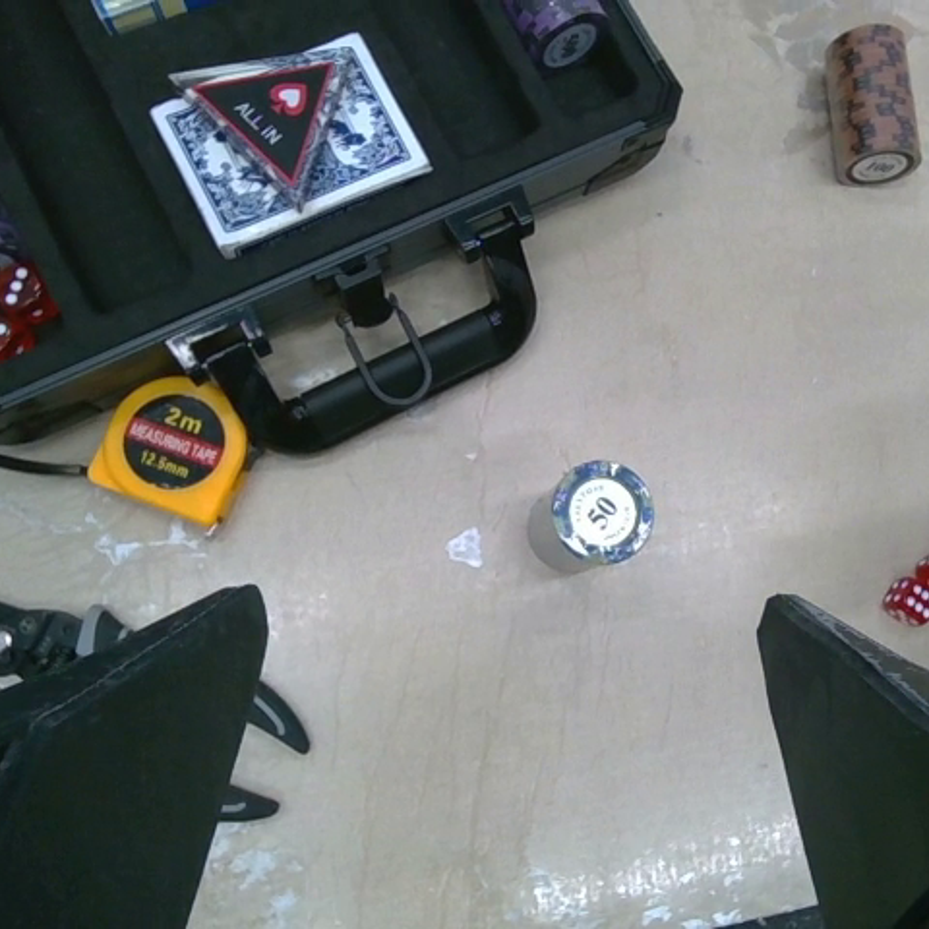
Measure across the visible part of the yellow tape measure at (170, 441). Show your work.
Actual span ~ 5.7 cm
Edges: (112, 419), (244, 469)
Span in the image = sqrt((244 - 112)**2 + (469 - 419)**2) = 141 px
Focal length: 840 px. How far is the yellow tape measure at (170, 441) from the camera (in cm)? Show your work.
Distance from the camera = focal length * actual span / span in the image = 840 * 5.7 / 141 = 34.0 cm
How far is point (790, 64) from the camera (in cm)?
44.7
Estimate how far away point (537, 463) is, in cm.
38.6
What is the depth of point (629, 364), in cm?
40.2
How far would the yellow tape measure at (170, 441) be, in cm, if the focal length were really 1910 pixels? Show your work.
Distance from the camera = focal length * actual span / span in the image = 1910 * 5.7 / 141 = 77.2 cm
